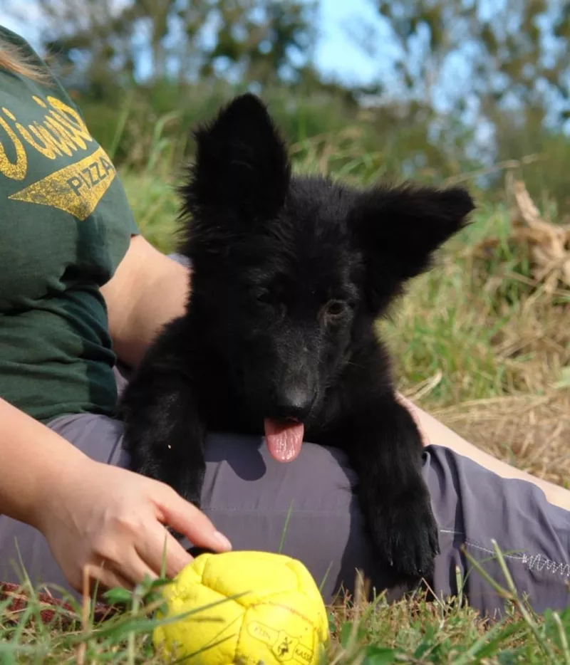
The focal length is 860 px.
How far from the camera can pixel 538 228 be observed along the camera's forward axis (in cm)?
530

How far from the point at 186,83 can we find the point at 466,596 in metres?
10.0

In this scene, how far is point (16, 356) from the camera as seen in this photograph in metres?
2.17

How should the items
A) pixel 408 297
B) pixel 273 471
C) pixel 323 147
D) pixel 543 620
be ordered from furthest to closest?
pixel 323 147 → pixel 408 297 → pixel 273 471 → pixel 543 620

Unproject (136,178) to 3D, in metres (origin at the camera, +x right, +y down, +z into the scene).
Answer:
(-1.12, -1.17, 6.49)

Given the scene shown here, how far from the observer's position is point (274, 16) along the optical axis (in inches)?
1224

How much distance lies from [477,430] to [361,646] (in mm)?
2565

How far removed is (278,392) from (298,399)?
0.05m

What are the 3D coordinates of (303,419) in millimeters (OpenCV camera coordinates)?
(45, 205, 2027)

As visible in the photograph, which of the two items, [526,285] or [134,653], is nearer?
[134,653]

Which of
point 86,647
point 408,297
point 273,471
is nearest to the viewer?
point 86,647

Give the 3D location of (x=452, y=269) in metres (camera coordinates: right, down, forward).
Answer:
(1.07, -0.41, 5.52)

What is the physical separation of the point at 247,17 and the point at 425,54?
693cm

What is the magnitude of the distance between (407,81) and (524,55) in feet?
12.0

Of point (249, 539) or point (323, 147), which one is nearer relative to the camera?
point (249, 539)

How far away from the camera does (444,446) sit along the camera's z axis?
2568mm

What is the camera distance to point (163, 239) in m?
5.54

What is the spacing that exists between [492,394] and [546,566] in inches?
99.0

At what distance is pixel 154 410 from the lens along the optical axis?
214 centimetres

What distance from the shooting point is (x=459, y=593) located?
6.31 ft

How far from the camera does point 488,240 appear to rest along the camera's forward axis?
558cm

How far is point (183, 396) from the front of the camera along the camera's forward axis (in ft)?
7.20
